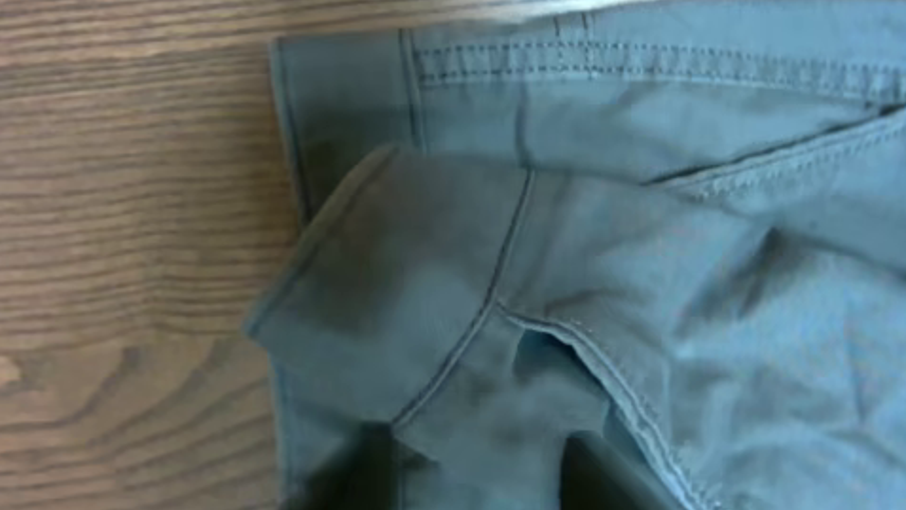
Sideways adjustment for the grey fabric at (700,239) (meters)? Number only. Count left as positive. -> -0.070
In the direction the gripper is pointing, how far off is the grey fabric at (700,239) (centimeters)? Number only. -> 10.4
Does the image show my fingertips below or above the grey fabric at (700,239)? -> below
